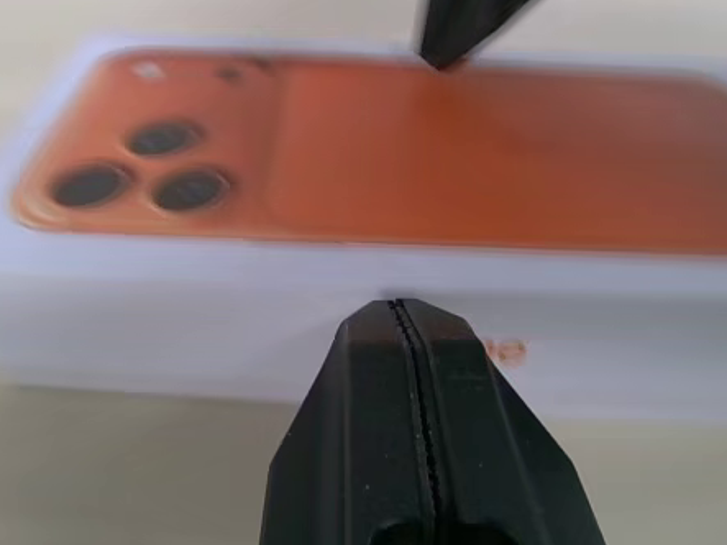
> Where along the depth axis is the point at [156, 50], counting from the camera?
15.0cm.
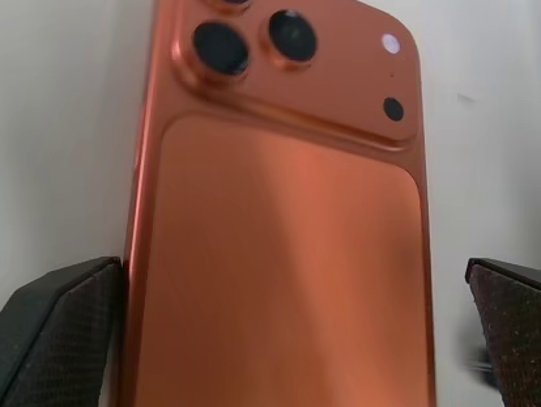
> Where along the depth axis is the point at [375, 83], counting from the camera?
12.8cm.
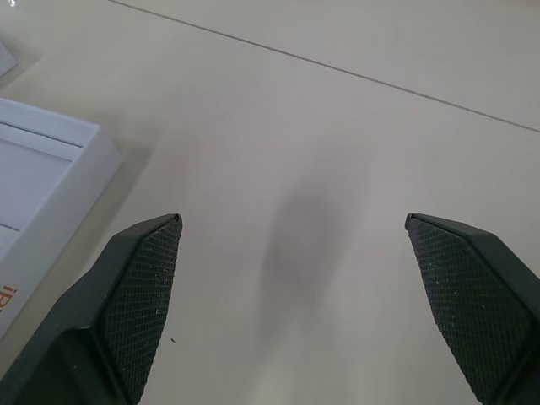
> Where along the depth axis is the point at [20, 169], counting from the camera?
19.6cm.
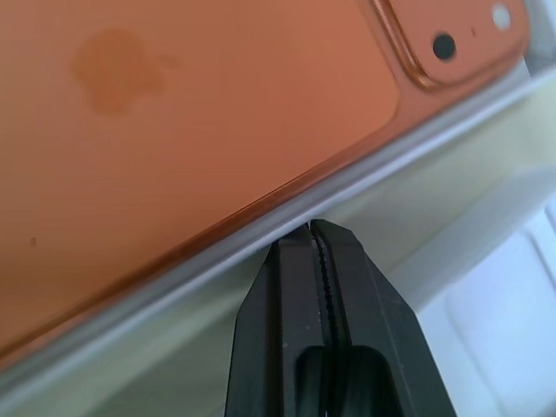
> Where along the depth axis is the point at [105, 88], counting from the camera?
7.5cm.
